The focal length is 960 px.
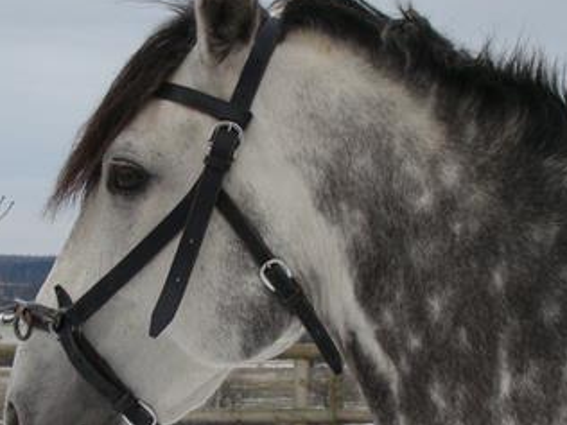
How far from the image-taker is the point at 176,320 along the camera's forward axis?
1.75 meters

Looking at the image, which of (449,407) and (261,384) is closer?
(449,407)

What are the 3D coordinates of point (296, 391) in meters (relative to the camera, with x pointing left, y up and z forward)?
(-0.15, -1.93, 10.24)

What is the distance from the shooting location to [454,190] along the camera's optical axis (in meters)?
1.68

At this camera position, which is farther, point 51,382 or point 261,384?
point 261,384

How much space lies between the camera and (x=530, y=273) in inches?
63.1

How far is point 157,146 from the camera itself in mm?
1778

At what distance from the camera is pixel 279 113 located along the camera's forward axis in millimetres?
1748

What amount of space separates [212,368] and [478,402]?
0.51 m

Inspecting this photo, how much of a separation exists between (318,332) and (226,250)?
227mm

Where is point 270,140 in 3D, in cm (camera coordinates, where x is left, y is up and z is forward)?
(2, 13, 174)

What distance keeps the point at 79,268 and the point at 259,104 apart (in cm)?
46

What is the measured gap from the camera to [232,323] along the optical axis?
1.74m

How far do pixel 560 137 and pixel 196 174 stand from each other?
640mm

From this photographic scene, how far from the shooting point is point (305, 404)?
10.2m

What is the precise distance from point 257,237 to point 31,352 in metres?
0.51

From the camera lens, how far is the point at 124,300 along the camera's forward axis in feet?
5.82

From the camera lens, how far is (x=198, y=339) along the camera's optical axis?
69.0 inches

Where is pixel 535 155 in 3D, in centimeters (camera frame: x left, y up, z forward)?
(-43, 10, 166)

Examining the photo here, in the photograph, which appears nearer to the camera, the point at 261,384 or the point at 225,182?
the point at 225,182

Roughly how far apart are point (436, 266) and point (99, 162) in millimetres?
674
